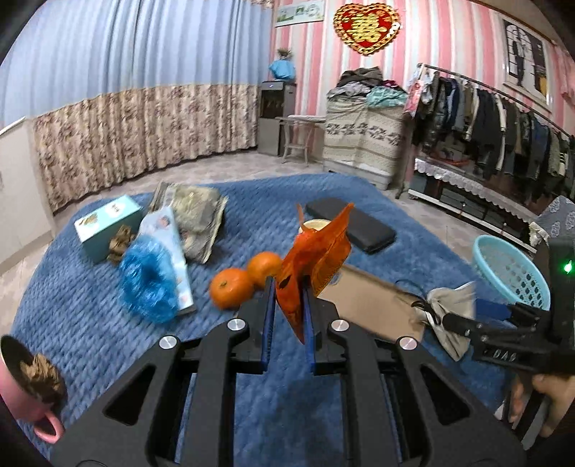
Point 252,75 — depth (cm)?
Approximately 246.5 cm.

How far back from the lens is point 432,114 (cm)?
Approximately 142.8 cm.

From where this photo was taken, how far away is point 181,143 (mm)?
Approximately 2237 mm.

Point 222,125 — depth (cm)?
Approximately 253.9 cm.

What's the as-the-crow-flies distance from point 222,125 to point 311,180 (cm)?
Approximately 253.4 cm.

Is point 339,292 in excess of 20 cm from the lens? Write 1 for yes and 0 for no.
1

